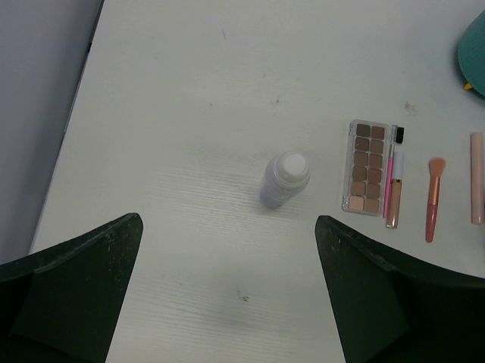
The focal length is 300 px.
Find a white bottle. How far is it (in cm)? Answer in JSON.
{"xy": [286, 174], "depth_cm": 25.0}
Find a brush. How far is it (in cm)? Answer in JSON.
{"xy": [438, 162], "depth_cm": 40.8}
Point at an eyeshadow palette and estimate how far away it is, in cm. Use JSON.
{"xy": [369, 138], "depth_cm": 41.5}
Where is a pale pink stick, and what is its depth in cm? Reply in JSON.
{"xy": [391, 159], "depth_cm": 41.0}
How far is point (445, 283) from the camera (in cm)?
6.2
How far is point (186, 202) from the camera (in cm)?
39.7
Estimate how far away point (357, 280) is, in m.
0.098
